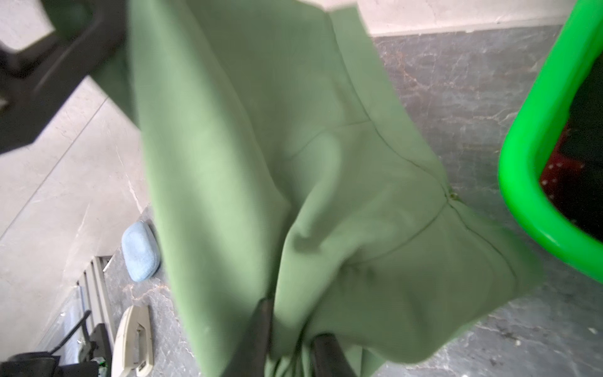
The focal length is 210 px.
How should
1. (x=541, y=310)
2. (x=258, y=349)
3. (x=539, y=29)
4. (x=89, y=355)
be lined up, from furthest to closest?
(x=89, y=355)
(x=539, y=29)
(x=541, y=310)
(x=258, y=349)

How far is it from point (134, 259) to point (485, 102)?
2.029 ft

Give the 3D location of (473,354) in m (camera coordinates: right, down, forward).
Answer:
(0.155, 0.131, 0.179)

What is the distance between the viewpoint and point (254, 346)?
65 mm

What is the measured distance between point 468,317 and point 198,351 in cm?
20.8

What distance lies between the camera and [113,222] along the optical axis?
1.916 feet

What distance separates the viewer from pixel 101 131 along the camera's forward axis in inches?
19.97

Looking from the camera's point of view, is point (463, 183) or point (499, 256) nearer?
point (499, 256)

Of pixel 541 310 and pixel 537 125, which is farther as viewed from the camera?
pixel 541 310

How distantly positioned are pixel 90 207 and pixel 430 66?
2.558 feet

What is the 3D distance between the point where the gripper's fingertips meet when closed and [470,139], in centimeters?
27.5

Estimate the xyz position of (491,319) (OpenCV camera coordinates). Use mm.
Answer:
(172, 104, 181)

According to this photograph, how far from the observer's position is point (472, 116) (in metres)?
0.252

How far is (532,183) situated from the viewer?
13.1 cm

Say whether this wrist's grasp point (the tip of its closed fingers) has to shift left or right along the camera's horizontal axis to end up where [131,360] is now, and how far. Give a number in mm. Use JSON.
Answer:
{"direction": "left", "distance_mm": 245}

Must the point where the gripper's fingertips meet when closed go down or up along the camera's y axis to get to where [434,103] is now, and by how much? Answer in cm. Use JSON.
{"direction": "up", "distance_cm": 15.7}

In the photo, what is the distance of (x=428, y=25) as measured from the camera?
1.098 ft

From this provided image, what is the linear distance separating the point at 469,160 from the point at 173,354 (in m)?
0.479

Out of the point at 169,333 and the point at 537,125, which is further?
the point at 169,333

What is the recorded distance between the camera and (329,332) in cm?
7.5

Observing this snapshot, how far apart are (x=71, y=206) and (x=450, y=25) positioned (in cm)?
84.4

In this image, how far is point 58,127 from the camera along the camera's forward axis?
455 mm

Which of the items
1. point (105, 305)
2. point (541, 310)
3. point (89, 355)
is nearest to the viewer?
point (541, 310)

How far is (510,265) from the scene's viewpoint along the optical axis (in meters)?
0.181

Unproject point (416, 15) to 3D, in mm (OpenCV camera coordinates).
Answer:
(200, -256, 334)

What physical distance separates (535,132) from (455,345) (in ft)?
0.560

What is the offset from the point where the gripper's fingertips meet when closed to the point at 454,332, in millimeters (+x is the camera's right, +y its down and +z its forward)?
(131, 57, 74)
